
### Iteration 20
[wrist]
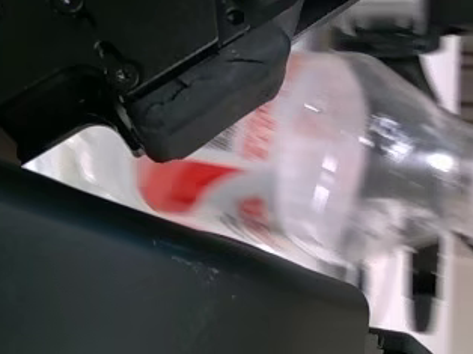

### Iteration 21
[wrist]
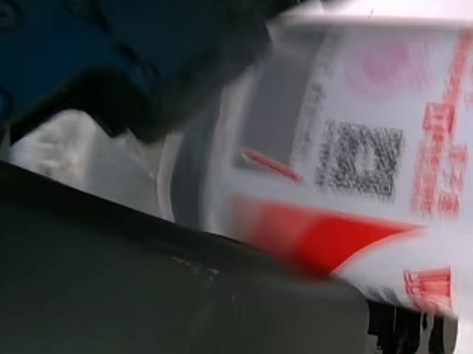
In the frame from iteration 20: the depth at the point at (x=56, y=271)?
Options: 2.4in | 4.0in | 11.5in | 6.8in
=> 2.4in
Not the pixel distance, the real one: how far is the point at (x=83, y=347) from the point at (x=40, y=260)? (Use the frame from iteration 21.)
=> 0.4in.
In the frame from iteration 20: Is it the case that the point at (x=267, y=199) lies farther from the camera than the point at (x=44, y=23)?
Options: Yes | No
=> Yes
